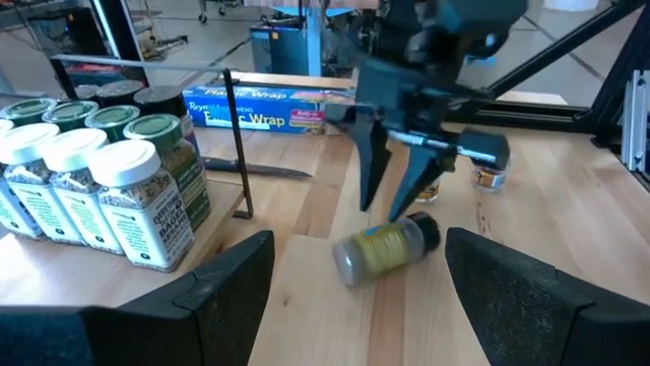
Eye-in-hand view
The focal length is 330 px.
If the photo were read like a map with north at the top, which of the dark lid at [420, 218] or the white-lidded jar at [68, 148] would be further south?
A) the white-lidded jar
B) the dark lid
B)
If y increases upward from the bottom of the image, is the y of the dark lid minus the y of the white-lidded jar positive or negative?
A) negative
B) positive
A)
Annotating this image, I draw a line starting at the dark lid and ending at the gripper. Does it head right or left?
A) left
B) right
A)
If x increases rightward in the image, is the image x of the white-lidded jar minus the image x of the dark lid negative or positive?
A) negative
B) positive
A)
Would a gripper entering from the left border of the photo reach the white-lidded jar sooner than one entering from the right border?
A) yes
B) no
A)
